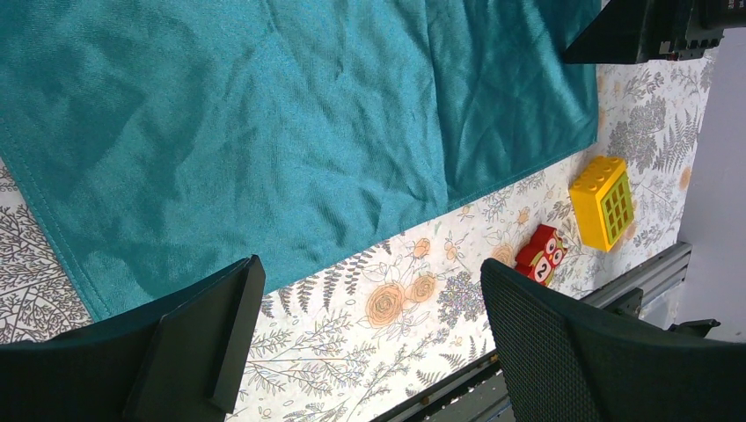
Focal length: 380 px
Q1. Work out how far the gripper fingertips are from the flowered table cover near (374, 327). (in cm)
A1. Estimated at 18.6 centimetres.

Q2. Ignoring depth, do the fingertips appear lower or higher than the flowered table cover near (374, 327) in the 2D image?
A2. The fingertips are higher in the 2D image.

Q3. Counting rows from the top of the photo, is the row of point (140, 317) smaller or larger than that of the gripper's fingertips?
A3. The row number is larger for point (140, 317).

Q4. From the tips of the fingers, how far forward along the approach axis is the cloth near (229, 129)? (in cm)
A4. Approximately 9.6 centimetres.

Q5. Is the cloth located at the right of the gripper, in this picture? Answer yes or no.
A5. no

